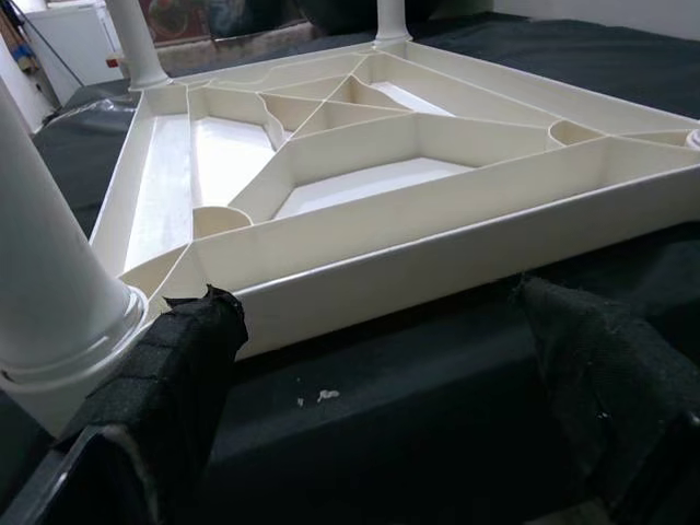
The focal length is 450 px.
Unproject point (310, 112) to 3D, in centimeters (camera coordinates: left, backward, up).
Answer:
(3.7, -39.5, 13.8)

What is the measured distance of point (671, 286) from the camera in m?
0.196

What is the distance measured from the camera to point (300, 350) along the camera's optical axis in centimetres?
19.6

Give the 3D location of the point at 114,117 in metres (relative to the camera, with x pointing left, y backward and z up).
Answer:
(0.309, -0.576, 0.195)

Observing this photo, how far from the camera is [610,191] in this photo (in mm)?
195

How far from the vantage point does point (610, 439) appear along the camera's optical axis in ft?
0.226

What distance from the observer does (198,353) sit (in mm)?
77

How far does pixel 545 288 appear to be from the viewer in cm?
9.4

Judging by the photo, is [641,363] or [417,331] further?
[417,331]

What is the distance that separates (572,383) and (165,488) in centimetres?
7.0

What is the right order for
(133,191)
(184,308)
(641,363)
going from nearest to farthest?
(641,363), (184,308), (133,191)

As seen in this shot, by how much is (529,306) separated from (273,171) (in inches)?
8.85

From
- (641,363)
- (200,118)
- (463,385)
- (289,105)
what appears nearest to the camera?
(641,363)

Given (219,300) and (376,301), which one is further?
(376,301)

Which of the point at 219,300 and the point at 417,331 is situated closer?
the point at 219,300

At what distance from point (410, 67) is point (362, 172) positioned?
0.682 ft

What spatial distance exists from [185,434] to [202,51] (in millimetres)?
1210

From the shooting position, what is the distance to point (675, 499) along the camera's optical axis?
0.061 metres

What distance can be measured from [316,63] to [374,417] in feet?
1.522

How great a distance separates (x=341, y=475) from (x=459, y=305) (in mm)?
90

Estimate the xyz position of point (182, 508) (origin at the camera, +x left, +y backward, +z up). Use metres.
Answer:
(0.027, -0.071, -0.038)

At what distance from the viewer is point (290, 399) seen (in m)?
0.178

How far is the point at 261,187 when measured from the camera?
27.4 cm
